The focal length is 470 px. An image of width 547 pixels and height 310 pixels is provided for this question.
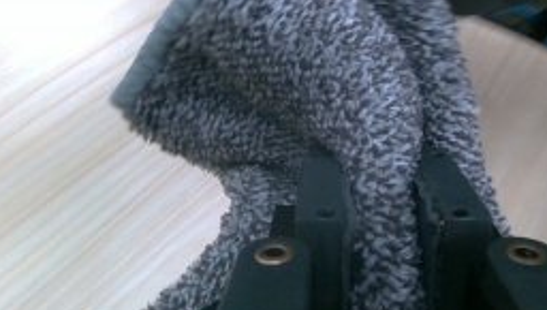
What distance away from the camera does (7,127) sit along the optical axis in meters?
0.228

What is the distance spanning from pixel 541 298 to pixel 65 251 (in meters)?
0.189

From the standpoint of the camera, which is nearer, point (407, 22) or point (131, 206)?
point (407, 22)

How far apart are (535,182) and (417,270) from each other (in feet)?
0.613

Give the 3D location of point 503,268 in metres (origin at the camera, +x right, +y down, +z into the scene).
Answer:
(0.033, 0.016, 0.063)

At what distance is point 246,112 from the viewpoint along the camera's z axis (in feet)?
0.343

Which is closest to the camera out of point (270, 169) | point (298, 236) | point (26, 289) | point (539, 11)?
point (298, 236)

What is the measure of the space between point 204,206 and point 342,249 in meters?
0.146

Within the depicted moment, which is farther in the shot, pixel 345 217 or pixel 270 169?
pixel 270 169

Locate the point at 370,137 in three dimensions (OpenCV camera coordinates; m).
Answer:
(0.019, -0.003, 0.087)

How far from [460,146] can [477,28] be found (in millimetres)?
225

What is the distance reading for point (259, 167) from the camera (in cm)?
11.5

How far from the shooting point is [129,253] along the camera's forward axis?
0.662 ft

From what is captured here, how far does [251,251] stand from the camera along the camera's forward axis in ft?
0.238

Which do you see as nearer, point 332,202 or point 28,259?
point 332,202

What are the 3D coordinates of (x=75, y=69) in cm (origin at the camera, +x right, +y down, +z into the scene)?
(-9.8, -4.3, 24.6)

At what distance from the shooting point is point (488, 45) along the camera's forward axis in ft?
0.904

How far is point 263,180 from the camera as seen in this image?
11.3 cm

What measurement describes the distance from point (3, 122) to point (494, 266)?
22.9 cm

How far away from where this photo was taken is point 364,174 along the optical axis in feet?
0.283

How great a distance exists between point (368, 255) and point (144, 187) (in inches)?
6.06

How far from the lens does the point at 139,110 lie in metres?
0.105

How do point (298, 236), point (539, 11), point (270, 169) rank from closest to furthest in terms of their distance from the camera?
point (298, 236) → point (270, 169) → point (539, 11)
